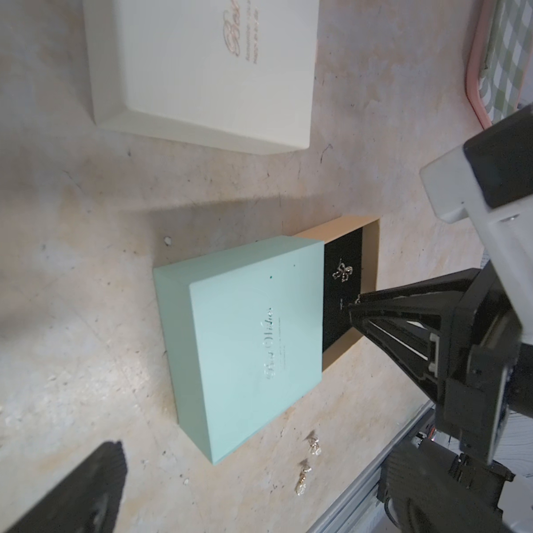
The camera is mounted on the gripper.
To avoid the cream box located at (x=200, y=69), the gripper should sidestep right.
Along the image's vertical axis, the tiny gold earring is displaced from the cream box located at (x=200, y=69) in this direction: down.
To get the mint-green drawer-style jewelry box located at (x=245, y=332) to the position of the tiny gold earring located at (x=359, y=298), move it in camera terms 3.2 in to the right, 0.5 in up and 2.8 in forward.
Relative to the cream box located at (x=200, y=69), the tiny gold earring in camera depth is farther.
